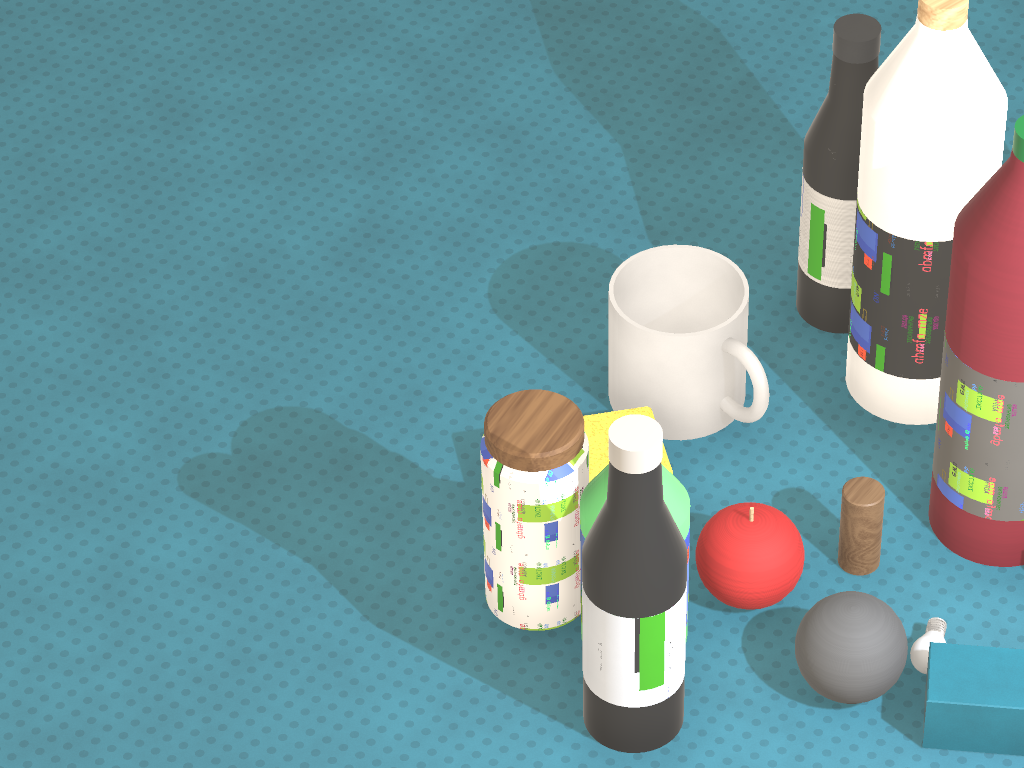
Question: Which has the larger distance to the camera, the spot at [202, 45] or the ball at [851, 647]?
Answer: spot at [202, 45]

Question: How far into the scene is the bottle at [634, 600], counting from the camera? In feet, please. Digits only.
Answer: 6.3

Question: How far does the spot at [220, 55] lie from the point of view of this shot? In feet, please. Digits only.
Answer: 8.2

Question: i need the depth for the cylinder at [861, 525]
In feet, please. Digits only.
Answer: 6.8

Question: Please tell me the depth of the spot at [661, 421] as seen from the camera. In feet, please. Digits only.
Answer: 7.2

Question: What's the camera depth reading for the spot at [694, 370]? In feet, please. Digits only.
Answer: 7.1

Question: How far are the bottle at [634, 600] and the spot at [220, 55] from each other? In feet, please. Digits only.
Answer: 2.5

